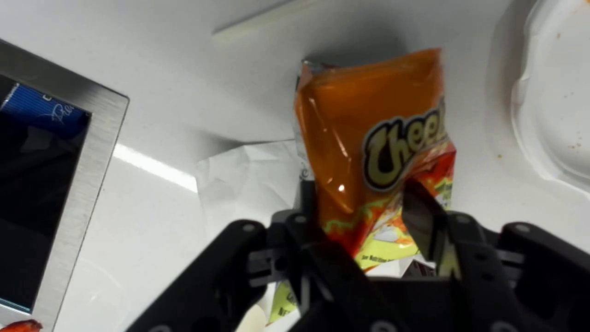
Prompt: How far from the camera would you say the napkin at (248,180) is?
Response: 20.8 centimeters

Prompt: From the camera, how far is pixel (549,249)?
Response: 10.6 centimeters

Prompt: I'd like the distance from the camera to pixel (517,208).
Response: 21.3 centimeters

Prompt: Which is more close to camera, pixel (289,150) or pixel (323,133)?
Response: Pixel (323,133)

